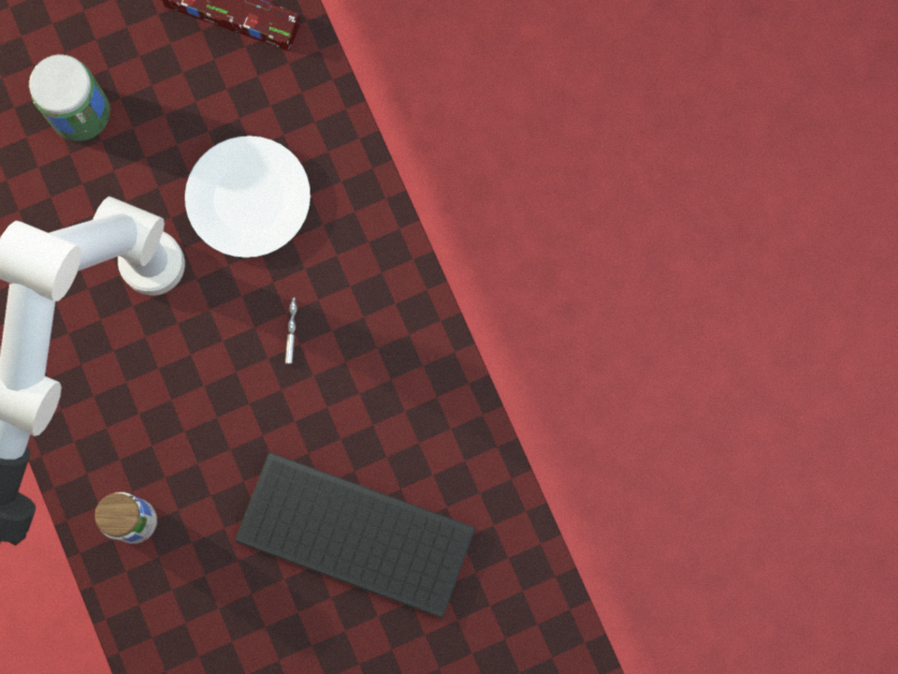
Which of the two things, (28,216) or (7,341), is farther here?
(28,216)

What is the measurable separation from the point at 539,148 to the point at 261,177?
91.1cm

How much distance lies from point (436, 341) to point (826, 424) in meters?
1.035

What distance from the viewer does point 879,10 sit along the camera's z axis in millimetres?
3086

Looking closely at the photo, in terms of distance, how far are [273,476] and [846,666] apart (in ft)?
4.108

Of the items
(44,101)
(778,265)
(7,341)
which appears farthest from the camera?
(778,265)

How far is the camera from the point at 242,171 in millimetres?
2250

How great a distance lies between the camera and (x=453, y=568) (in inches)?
84.11

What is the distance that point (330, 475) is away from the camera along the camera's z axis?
2.162 meters

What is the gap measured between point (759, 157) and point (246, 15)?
46.45 inches

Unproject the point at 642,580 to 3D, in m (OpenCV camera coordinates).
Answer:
(0.352, 0.444, 2.887)

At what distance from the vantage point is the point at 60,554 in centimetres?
289.3

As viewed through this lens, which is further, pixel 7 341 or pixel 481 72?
pixel 481 72

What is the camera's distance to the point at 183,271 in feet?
7.292

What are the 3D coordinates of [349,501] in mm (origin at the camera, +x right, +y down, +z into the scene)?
(-136, 223, 2155)

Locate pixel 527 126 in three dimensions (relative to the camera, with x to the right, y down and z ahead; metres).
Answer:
(0.150, -0.403, 3.042)

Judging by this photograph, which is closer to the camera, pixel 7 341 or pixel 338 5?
pixel 7 341

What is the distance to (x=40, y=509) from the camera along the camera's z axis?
2908mm

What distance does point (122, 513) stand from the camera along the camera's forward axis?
204.1cm

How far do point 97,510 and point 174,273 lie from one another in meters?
0.353

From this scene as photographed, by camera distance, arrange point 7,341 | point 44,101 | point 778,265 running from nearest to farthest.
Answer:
point 7,341
point 44,101
point 778,265

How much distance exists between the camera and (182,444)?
85.95 inches

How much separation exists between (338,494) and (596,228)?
3.421 feet
